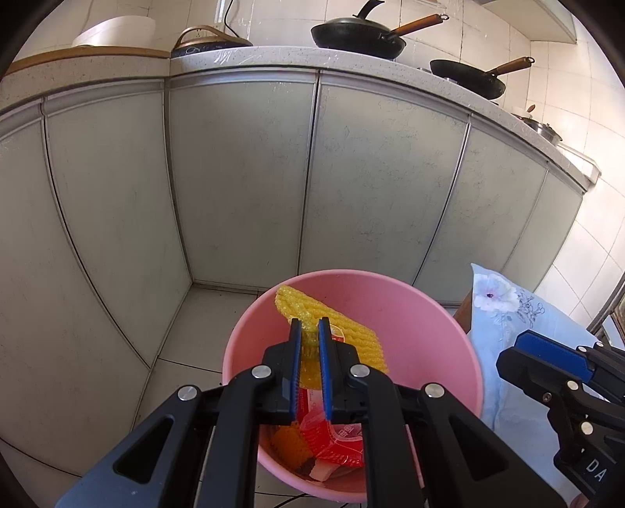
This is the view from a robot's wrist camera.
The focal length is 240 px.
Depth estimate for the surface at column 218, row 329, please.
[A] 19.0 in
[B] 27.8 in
B
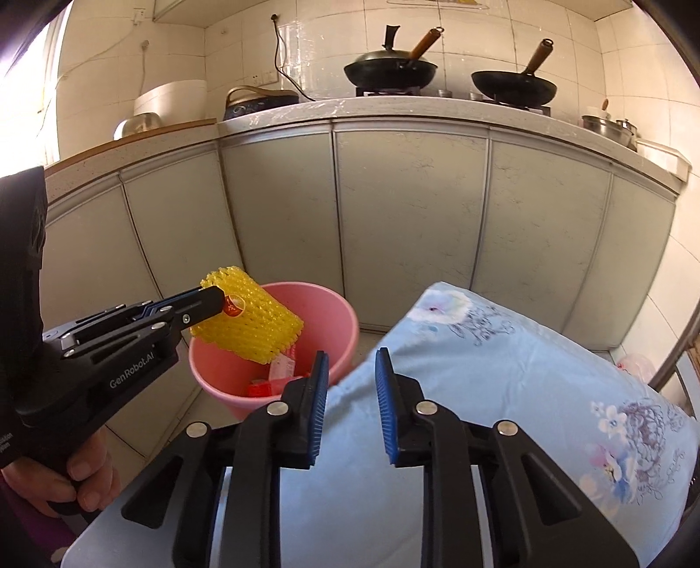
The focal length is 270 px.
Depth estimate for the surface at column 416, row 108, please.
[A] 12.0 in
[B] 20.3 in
B
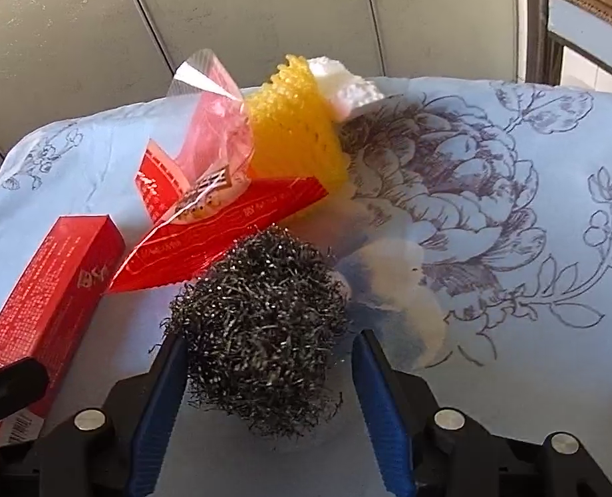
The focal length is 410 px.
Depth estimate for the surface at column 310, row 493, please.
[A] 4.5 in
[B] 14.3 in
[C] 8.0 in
A
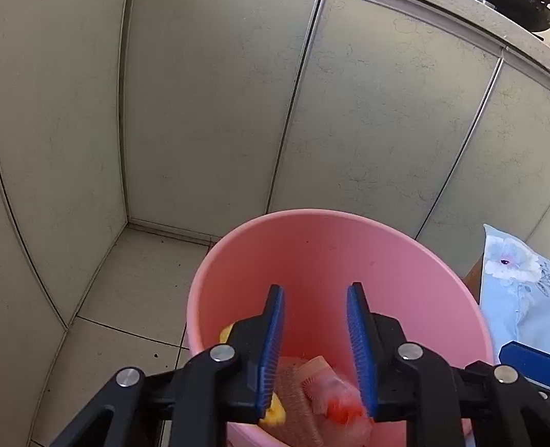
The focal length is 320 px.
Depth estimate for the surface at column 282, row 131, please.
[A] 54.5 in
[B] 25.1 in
B
